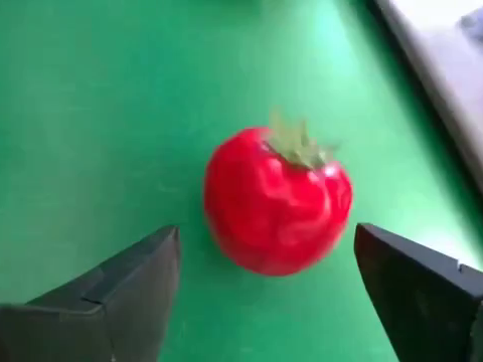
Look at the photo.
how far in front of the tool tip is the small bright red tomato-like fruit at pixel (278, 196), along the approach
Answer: 1.7cm.
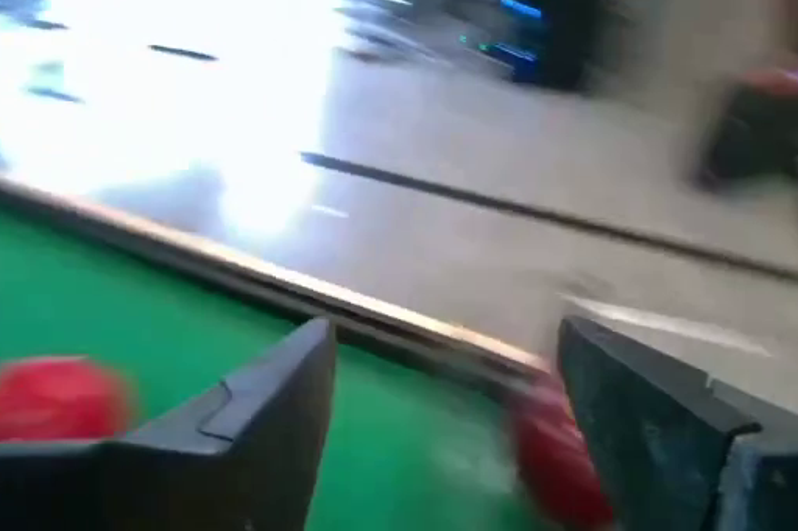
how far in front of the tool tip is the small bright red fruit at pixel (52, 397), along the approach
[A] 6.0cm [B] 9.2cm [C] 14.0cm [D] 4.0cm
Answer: B
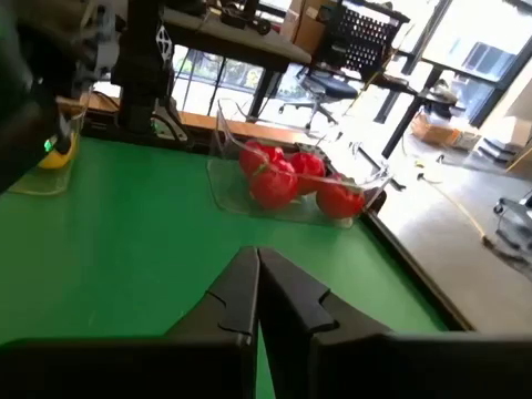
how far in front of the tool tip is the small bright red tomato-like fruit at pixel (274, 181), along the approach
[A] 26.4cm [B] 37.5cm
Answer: B
